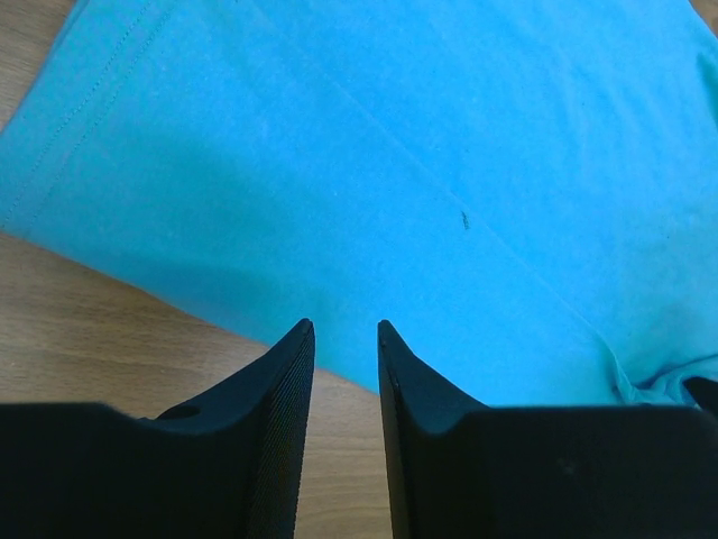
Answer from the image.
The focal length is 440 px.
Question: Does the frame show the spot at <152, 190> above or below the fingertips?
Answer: Above

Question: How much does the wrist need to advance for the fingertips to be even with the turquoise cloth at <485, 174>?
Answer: Around 11.7 cm

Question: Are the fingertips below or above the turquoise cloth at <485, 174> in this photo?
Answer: Below

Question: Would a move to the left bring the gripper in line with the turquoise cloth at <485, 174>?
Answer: Nope

